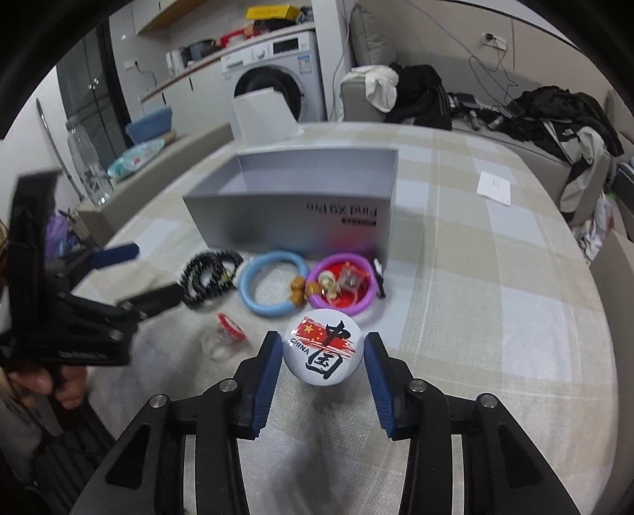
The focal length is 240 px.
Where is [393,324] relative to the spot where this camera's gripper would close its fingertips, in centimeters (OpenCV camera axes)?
(4.4, -0.4, 2.5)

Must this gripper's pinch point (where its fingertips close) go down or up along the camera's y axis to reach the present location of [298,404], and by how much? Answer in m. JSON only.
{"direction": "down", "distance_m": 0.038}

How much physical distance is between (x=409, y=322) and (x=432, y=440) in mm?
110

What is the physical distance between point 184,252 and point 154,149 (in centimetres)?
46.2

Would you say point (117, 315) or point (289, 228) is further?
point (289, 228)

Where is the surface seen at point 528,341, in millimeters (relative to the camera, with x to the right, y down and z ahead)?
(147, 48, 126)

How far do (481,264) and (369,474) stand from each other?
0.585ft

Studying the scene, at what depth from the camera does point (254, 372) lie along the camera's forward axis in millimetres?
82

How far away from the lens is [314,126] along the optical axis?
1.665 ft

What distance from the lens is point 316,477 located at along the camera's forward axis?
0.315 feet

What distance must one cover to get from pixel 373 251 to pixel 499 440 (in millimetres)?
148

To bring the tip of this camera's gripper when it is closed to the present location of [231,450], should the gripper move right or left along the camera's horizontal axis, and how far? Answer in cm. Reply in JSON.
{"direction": "left", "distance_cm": 2.5}

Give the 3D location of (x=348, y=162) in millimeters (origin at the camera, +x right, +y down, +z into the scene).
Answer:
(23, -111, 223)

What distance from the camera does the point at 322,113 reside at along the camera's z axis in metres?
1.11

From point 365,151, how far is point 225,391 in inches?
8.71

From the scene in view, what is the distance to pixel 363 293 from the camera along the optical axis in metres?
0.16

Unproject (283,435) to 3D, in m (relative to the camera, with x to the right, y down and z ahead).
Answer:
(-0.023, 0.089, 0.114)

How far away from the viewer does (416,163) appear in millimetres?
315

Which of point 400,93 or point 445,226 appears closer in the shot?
point 445,226

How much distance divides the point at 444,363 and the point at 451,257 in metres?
0.10

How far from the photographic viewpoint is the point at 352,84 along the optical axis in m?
0.77

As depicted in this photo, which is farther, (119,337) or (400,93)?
(400,93)

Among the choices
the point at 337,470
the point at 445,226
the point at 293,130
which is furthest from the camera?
the point at 293,130

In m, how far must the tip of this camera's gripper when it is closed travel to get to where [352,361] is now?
0.02

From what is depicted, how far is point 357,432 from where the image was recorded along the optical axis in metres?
0.11

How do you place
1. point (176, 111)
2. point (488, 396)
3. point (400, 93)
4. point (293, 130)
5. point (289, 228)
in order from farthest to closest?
point (176, 111)
point (400, 93)
point (293, 130)
point (289, 228)
point (488, 396)

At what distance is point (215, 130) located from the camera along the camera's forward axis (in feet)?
1.68
